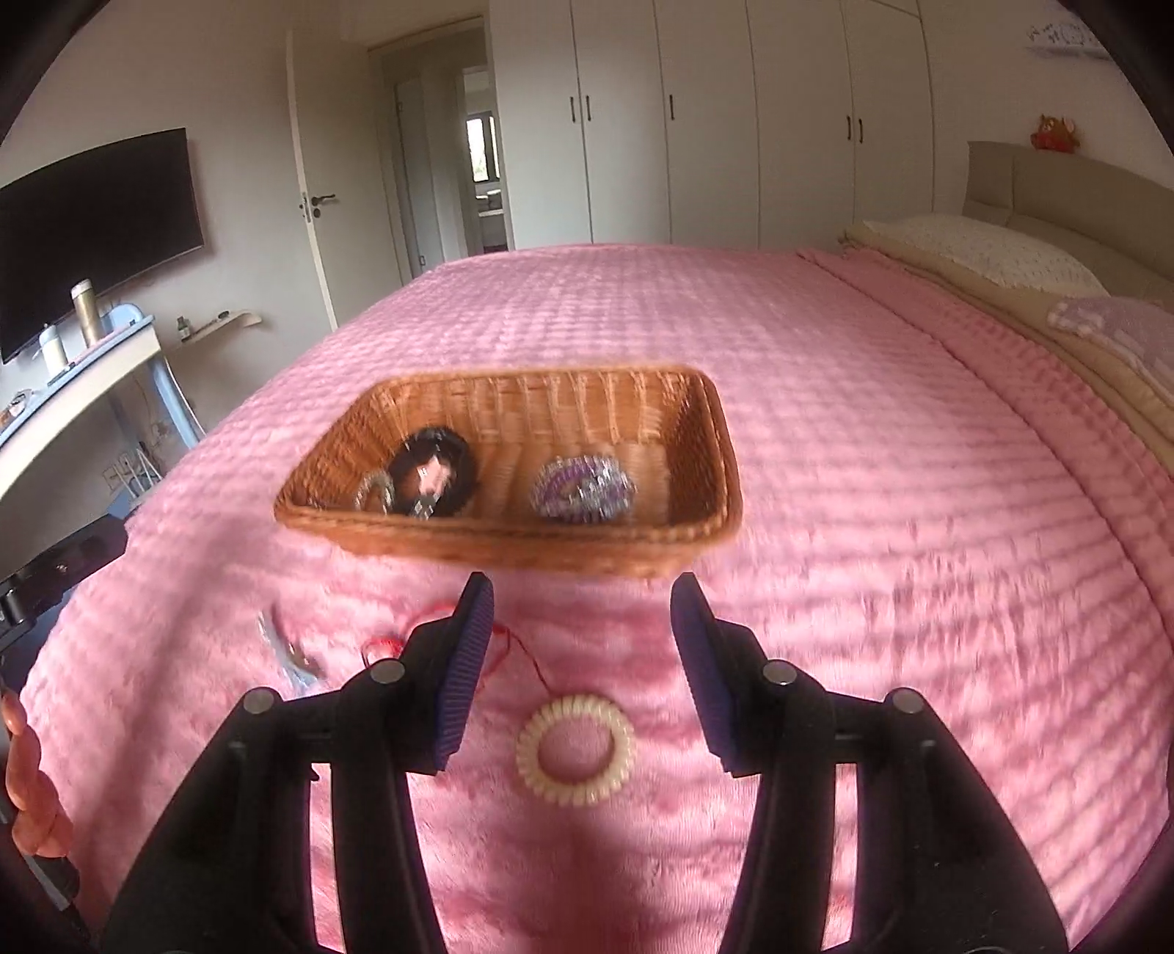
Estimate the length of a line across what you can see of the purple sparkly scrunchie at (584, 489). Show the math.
Actual size ≈ 6.8 cm
Edge pixels: (532, 492), (635, 487)
Apparent size = √((635 - 532)² + (492 - 487)²) = 103 px
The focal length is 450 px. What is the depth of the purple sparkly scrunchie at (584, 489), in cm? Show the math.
Distance = focal length × actual size / apparent size = 450 × 6.8 / 103 = 29.7 cm
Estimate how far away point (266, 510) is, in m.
0.33
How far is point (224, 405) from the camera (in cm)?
140.0
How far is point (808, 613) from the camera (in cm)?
22.8
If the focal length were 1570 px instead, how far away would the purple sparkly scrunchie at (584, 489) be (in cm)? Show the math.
Distance = focal length × actual size / apparent size = 1570 × 6.8 / 103 = 103.7 cm
